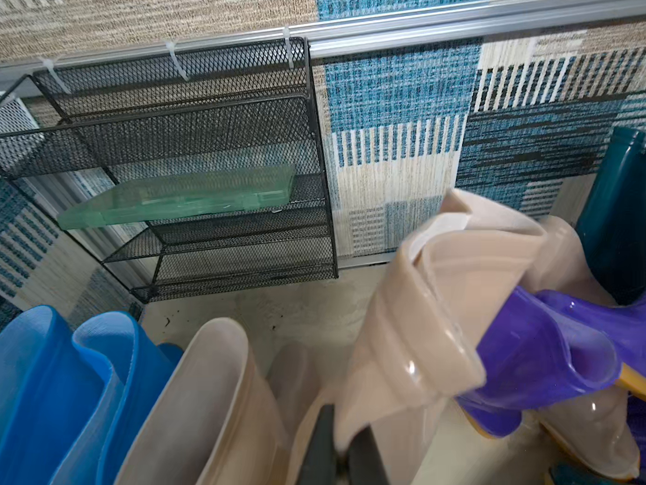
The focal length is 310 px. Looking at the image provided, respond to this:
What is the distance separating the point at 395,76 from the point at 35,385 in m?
0.48

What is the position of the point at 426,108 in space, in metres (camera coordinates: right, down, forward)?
(0.157, -0.189, 0.464)

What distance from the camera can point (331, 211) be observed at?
0.57 meters

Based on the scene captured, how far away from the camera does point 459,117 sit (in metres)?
0.47

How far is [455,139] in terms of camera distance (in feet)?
1.63

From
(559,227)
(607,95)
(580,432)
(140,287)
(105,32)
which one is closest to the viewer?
(580,432)

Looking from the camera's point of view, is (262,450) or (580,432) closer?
(262,450)

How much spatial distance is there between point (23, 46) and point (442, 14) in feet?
1.64

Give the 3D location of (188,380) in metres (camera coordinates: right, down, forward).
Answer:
(-0.096, 0.093, 0.234)

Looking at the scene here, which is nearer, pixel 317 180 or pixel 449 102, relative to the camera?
pixel 449 102

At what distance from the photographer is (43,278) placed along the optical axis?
483 mm

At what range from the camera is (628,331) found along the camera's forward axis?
0.23 metres

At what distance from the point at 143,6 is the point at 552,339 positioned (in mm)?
513

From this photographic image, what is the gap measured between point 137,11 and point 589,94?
628mm

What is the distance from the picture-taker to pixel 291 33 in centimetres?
37.4

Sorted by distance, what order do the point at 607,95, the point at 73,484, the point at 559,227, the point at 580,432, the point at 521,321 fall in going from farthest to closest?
the point at 607,95 → the point at 559,227 → the point at 580,432 → the point at 521,321 → the point at 73,484

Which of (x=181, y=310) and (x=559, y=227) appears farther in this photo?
(x=181, y=310)

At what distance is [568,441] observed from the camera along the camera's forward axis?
1.073 ft

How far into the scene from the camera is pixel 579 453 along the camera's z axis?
0.32m

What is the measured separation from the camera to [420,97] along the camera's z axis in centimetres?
45.2

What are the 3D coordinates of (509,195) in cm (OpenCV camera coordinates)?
(35.7, -8.4, 57.2)

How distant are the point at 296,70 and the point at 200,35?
12.0 centimetres

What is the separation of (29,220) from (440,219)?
0.58m
